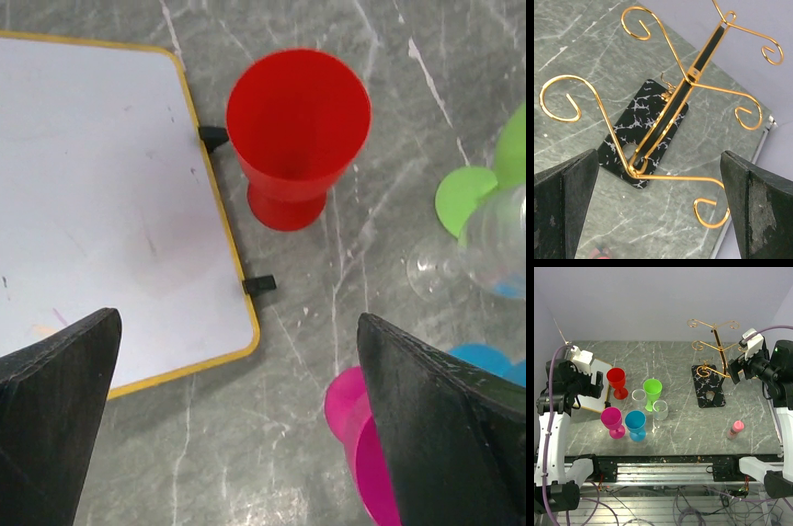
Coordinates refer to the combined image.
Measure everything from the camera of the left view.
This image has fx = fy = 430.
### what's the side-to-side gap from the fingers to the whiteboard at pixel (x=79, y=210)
5.0 inches left

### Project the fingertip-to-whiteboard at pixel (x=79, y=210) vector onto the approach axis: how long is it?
6.3 inches

